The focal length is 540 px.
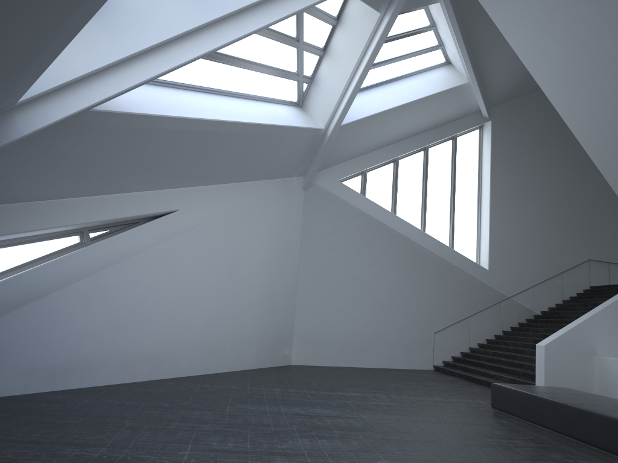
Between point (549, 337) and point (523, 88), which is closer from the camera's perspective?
point (549, 337)

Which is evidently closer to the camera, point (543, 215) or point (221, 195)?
point (221, 195)

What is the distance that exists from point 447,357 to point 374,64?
1028 centimetres

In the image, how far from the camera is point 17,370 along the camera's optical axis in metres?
8.24

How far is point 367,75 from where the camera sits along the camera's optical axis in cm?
1675

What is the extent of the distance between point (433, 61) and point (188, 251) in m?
11.1

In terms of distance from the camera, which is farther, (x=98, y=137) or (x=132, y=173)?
(x=132, y=173)

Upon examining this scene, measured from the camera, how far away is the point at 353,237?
17.9 m

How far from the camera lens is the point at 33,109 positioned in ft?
23.9

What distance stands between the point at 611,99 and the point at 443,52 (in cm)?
751

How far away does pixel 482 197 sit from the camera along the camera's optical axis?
2079cm

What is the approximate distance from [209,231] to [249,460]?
306 inches

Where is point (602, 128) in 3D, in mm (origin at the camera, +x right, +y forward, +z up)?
(6847, 12480, 2414)

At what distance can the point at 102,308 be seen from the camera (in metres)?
9.77

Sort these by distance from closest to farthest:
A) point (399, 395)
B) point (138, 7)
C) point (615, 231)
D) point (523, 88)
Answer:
point (138, 7), point (399, 395), point (523, 88), point (615, 231)

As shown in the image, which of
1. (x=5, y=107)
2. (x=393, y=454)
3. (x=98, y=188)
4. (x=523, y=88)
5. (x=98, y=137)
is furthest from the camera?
(x=523, y=88)

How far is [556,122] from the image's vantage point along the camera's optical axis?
2222 centimetres

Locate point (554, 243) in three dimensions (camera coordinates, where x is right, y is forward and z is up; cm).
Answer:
(983, 2139, -49)

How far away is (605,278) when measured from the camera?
2227cm

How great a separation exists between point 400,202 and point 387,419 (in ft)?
39.3

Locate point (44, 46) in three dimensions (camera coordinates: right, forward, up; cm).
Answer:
(-238, 482, 167)

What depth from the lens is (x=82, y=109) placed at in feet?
24.9

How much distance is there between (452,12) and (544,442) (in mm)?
10802
